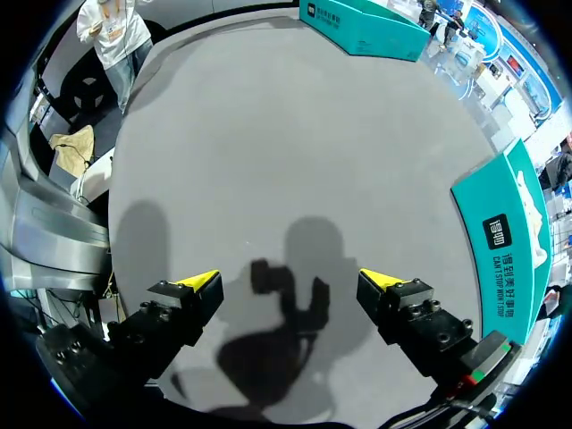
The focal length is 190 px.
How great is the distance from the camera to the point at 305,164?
26.1cm

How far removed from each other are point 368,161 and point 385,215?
8.7 centimetres

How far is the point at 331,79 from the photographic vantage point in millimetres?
326

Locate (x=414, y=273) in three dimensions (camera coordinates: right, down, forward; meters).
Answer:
(0.177, 0.096, 0.216)

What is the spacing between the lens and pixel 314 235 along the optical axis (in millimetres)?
232

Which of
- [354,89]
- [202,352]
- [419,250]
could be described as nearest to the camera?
[202,352]

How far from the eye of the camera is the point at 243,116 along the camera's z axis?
287 mm

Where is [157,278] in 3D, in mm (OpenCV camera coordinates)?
(-188, 103, 206)

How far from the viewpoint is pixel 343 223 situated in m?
0.24

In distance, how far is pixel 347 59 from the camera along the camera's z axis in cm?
36.0

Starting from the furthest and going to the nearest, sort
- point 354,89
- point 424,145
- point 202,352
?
point 354,89 → point 424,145 → point 202,352

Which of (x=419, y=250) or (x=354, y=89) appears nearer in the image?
(x=419, y=250)

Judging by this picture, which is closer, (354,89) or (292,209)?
(292,209)

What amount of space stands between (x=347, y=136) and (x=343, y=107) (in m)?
0.07

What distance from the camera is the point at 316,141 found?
0.27 meters

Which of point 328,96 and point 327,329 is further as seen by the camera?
point 328,96

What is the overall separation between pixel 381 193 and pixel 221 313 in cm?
27.0

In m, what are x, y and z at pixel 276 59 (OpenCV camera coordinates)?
(-0.032, -0.345, 0.348)

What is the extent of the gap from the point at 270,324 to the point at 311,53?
56.1cm

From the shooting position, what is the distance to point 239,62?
0.34m

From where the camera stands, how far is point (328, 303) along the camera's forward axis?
8.12 inches

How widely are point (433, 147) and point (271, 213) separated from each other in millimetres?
337

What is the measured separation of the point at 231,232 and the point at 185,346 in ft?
0.60
